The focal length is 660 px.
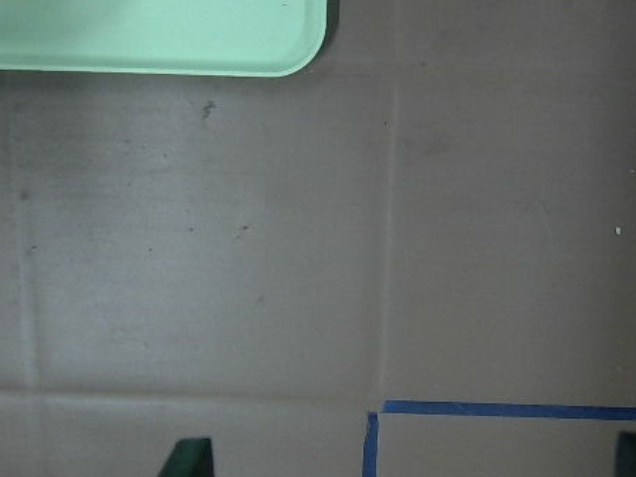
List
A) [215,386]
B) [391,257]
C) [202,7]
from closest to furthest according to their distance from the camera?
1. [202,7]
2. [391,257]
3. [215,386]

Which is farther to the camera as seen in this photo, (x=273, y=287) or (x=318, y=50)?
(x=273, y=287)

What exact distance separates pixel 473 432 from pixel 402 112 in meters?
0.23

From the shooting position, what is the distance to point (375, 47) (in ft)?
1.36

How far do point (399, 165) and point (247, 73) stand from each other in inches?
4.51

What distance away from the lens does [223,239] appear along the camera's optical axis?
0.45 metres

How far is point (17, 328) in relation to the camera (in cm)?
48.2

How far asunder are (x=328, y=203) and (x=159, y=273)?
0.415ft

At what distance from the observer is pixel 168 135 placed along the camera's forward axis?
1.444 feet

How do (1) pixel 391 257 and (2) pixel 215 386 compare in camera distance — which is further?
(2) pixel 215 386

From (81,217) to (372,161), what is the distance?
0.658 feet

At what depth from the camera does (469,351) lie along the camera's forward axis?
1.512 ft

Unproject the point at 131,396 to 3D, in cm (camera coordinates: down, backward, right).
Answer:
(11.3, -48.9, -13.3)

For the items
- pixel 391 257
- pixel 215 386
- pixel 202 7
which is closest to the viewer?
pixel 202 7

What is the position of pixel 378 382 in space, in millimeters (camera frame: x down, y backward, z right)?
(102, -472, 43)

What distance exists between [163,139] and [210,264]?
0.294 ft

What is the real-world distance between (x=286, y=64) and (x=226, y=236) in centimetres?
12.2

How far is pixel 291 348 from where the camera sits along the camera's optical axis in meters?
0.47

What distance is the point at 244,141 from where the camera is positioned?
1.434ft

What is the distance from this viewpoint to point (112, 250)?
1.517 ft

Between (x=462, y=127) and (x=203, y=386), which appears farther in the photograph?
(x=203, y=386)

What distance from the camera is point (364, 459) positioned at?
487 millimetres

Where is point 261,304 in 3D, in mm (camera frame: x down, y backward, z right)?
(46, -464, -39)
